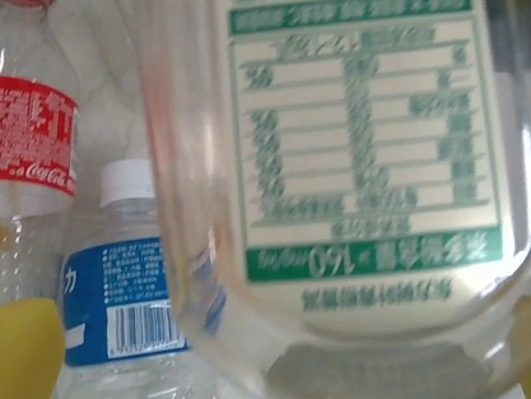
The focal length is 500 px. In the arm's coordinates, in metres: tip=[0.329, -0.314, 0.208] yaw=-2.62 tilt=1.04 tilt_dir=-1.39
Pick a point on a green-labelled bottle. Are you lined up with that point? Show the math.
Green-labelled bottle: pixel (366, 83)
Spot straight below the gripper: (121, 365)
Gap right in the picture ≈ -0.017 m (measured parallel to the ground, though from here the point appears right of the landing spot)
Gap up in the picture ≈ 0.021 m
Picture right, in the arm's axes = (cos(yaw), sin(yaw)) = (cos(-2.62), sin(-2.62)) = (-0.867, -0.498)
Picture up, in the arm's axes = (-sin(yaw), cos(yaw)) = (0.498, -0.867)
Move = gap right * picture right + gap up * picture up = -0.017 * (-0.867, -0.498) + 0.021 * (0.498, -0.867) = (0.025, -0.010) m
New position = tip + move = (0.329, -0.314) + (0.025, -0.010) = (0.354, -0.324) m
Length of the move = sqrt(0.025^2 + (-0.010)^2) = 0.027 m
Lined up (within 0.02 m)? 0.027 >= 0.02, so no
